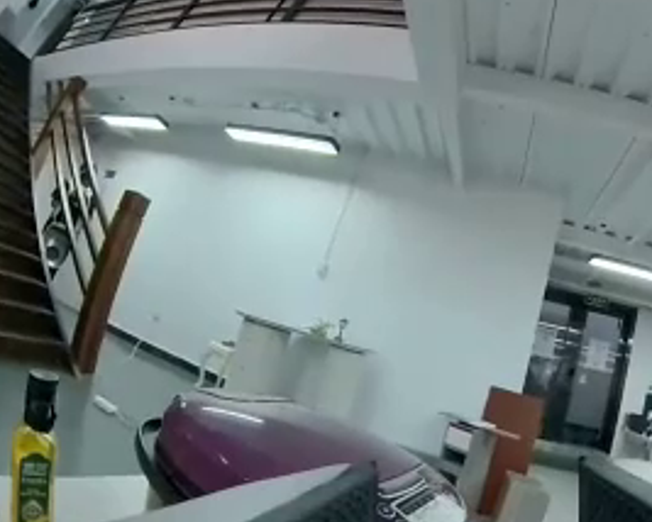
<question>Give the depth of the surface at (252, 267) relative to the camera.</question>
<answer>3.81 meters</answer>
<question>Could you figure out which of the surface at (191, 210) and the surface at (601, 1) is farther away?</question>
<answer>The surface at (191, 210)</answer>
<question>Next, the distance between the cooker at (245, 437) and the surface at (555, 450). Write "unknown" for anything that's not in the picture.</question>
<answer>5.52 meters</answer>
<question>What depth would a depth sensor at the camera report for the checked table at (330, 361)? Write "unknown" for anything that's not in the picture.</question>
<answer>unknown</answer>
